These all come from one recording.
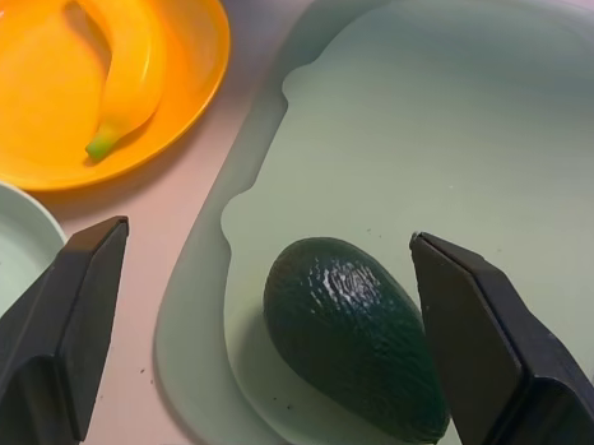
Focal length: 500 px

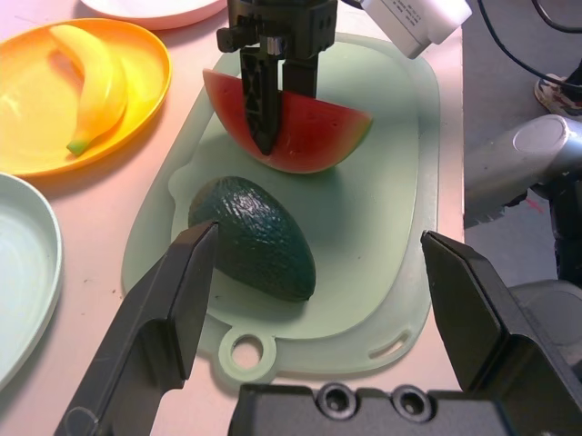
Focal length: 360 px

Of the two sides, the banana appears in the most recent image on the left.
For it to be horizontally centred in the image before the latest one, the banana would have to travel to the right.
